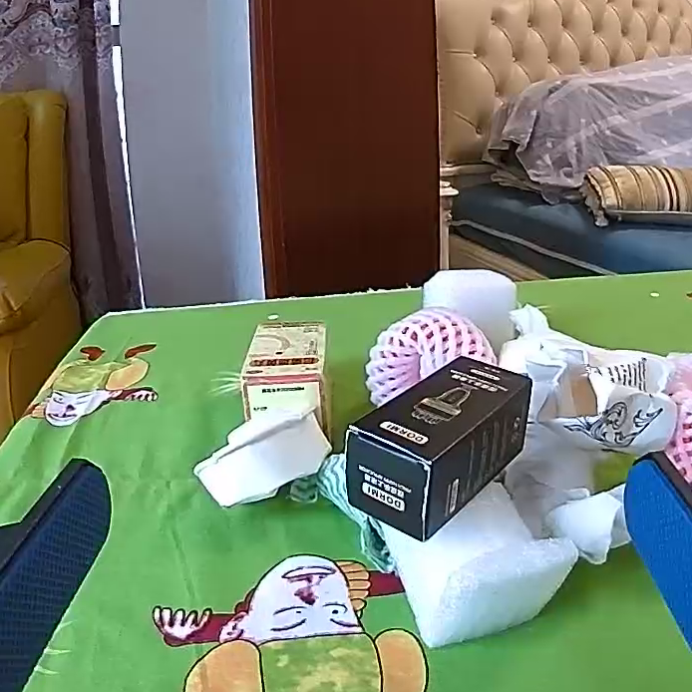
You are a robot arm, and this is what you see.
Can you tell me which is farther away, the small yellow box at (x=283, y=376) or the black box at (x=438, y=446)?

small yellow box

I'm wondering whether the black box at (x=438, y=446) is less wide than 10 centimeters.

yes

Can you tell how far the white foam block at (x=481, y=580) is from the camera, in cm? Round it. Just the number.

21

